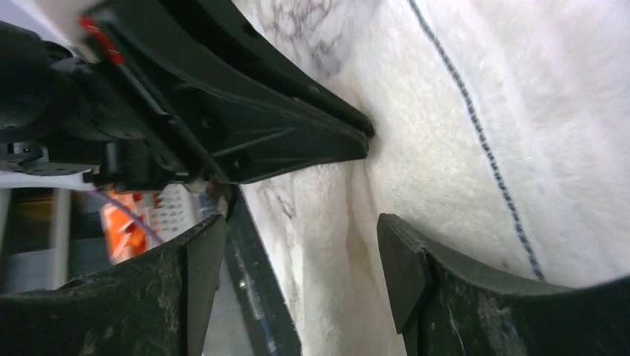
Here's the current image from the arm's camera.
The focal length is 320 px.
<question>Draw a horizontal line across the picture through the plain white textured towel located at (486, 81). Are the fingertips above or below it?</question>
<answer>below</answer>
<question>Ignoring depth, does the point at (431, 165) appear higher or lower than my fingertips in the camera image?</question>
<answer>higher</answer>
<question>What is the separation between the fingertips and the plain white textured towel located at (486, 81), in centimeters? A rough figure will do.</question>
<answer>9 centimeters</answer>
